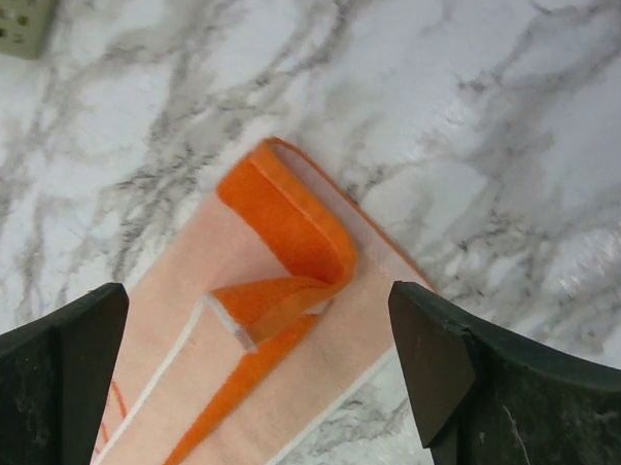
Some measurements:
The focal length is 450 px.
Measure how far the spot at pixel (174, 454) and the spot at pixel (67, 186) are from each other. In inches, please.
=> 9.3 in
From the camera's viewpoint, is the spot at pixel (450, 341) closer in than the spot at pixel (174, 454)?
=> Yes
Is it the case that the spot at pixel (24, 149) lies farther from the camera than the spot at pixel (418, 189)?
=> Yes
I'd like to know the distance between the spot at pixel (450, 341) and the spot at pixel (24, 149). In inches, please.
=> 16.1 in
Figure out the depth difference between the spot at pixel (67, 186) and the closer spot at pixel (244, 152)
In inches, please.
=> 2.2 in
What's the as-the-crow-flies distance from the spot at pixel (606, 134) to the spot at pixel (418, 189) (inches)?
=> 3.8 in
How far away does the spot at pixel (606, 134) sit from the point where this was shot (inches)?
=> 9.5 in
